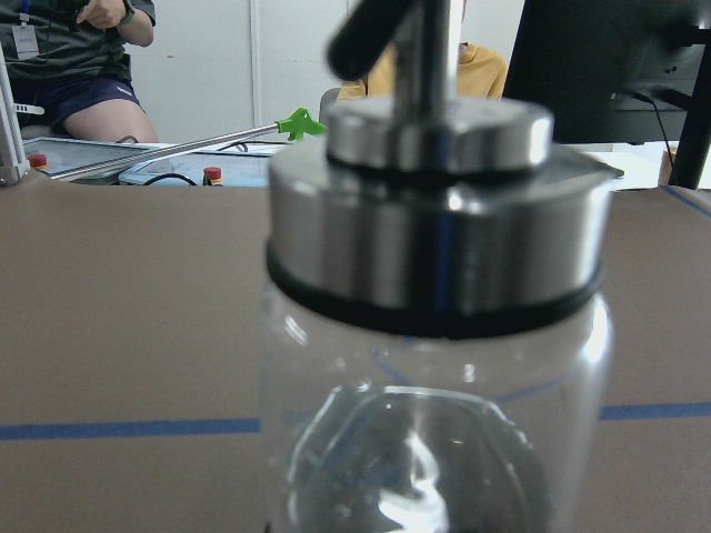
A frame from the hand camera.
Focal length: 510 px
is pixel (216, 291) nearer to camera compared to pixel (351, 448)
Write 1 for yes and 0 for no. 0
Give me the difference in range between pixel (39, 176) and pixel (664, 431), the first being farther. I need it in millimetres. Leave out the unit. 306
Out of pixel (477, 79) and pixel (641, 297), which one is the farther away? pixel (477, 79)
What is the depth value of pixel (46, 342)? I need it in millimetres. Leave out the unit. 311
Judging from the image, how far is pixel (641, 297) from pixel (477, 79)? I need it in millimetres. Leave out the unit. 1251
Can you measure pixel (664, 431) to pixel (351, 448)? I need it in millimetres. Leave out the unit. 163
